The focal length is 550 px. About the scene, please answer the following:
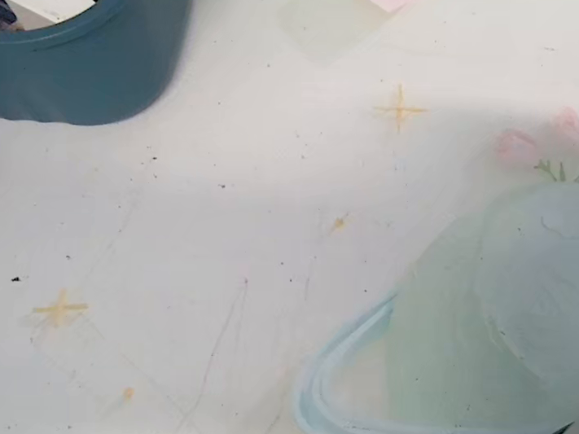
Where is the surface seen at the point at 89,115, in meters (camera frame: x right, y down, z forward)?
(-0.093, -0.044, 0.343)

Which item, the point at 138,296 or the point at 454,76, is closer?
the point at 138,296

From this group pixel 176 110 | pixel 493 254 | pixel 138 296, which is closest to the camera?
pixel 493 254

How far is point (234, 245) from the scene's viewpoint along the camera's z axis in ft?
0.999

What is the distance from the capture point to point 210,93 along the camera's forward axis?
0.355 meters

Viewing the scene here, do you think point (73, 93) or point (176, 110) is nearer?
point (73, 93)

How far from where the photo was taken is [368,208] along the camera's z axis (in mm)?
300

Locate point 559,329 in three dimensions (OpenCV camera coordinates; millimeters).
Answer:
(131, 49, 244)

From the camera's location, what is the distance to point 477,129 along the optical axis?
1.024 feet

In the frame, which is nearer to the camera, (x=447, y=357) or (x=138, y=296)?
(x=447, y=357)

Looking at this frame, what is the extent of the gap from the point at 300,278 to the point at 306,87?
113 millimetres

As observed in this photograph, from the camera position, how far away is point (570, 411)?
224 mm

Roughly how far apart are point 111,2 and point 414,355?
7.75 inches

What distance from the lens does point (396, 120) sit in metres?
0.325

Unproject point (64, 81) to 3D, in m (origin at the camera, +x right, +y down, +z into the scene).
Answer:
(-0.096, -0.054, 0.320)

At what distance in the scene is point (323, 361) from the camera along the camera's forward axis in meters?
0.264

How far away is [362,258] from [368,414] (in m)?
0.077

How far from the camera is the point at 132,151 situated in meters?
0.344

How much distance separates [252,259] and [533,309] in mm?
145

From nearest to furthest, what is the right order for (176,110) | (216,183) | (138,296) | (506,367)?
(506,367)
(138,296)
(216,183)
(176,110)

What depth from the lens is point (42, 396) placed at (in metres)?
0.286

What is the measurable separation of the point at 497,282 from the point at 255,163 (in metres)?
0.144
